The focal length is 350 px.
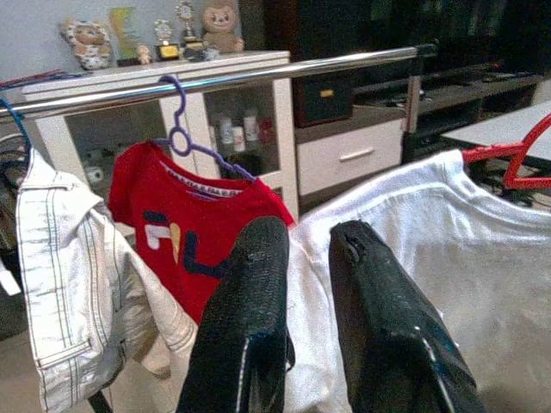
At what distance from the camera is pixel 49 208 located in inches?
15.49

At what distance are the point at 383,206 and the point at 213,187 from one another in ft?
0.975

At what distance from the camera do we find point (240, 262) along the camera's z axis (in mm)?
73

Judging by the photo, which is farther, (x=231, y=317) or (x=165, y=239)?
(x=165, y=239)

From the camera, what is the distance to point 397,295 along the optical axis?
65mm

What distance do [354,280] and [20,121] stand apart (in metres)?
0.474

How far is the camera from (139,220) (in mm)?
587

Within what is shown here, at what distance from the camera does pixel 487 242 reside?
277 mm

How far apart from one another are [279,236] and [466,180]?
208 mm

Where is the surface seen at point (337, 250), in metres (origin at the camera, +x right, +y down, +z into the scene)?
(0.014, 0.011, 0.087)

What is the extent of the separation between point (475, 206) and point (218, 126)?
1016 millimetres

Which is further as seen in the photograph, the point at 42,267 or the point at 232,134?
the point at 232,134

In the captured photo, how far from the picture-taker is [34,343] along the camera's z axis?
0.383 meters

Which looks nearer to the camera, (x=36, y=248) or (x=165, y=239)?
(x=36, y=248)

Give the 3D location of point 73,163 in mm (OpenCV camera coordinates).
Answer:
(-540, -116, 915)

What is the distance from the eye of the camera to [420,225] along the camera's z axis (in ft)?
0.869

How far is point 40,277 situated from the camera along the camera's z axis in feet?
1.277

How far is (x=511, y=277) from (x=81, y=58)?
152.8cm

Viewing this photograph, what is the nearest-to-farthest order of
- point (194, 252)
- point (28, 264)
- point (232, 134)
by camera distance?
point (28, 264) → point (194, 252) → point (232, 134)

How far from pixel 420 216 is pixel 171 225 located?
1.317ft

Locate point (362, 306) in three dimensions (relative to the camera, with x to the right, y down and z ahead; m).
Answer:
(0.015, 0.019, 0.065)

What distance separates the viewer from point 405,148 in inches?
31.36

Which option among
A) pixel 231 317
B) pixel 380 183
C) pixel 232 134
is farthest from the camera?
pixel 232 134
